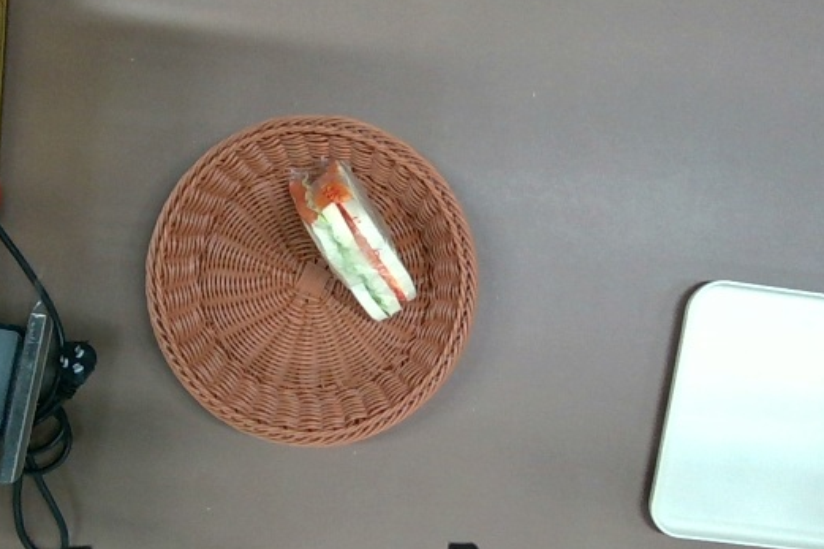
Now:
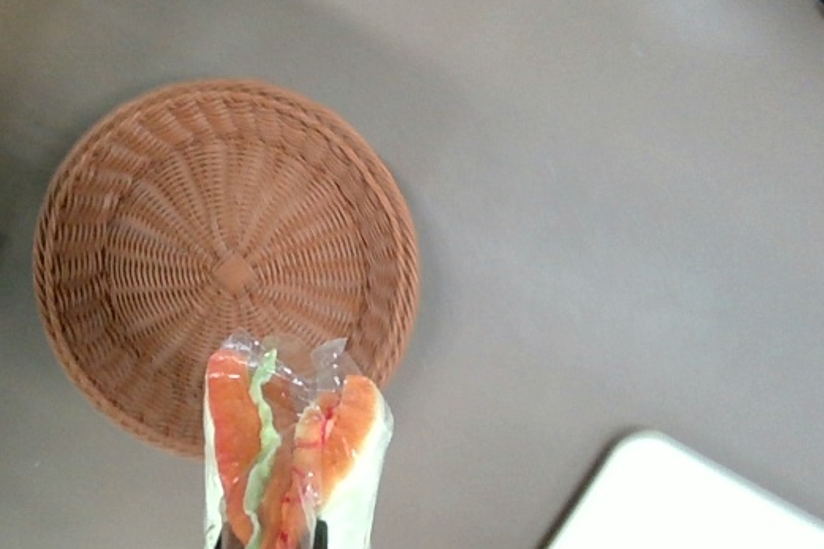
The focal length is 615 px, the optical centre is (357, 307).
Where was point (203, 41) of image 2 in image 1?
[219, 108]
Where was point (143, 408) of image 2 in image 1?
[282, 418]
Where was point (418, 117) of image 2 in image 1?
[411, 98]
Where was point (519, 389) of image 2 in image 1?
[584, 287]
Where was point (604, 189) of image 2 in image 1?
[585, 93]
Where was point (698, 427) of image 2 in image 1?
[751, 260]
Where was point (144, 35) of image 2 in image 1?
[172, 122]
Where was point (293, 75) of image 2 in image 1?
[299, 105]
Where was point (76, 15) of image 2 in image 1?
[115, 128]
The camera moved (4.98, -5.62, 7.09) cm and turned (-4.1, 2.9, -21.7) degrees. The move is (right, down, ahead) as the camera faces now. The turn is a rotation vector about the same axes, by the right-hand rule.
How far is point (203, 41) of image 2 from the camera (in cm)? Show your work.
In image 1: (219, 108)
Lens distortion: small
With the camera's turn undone = (219, 108) rotated by (4.1, -2.9, 21.7) degrees = (278, 12)
Shift in x = 278 − 203 = 75 px
Pixels from centre = 278 − 357 = -79 px
Depth = (focal length × move right − pixels from centre × move ahead) ÷ shift = (615 × 4.98 − (-79) × 7.09) ÷ 75 = (3062.7 − (-560.11)) ÷ 75 = 3622.81 ÷ 75 = 48.3 cm
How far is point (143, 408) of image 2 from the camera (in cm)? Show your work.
In image 1: (282, 418)
Lens distortion: small
With the camera's turn undone = (282, 418) rotated by (4.1, -2.9, 21.7) degrees = (224, 334)
Shift in x = 224 − 143 = 81 px
Pixels from centre = 224 − 357 = -133 px
Depth = (focal length × move right − pixels from centre × move ahead) ÷ shift = (615 × 4.98 − (-133) × 7.09) ÷ 81 = (3062.7 − (-942.97)) ÷ 81 = 4005.67 ÷ 81 = 49.5 cm
